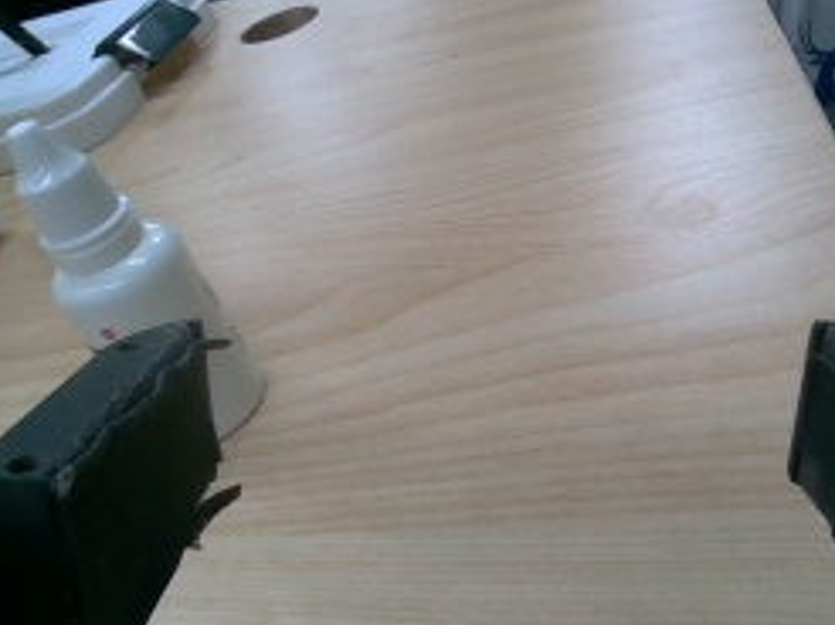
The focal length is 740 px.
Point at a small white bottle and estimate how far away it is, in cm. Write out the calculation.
Position in the image: (130, 287)
Endpoints: (76, 326), (169, 232)
Size in pixels = √((169 - 76)² + (326 - 232)²) = 132 px
Physical size ≈ 2.8 cm
Distance from the camera = focal length × physical size / size in pixels = 740 × 2.8 / 132 = 15.7 cm
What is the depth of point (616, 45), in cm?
29.1
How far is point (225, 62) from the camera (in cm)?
41.1
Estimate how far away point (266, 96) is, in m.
0.352
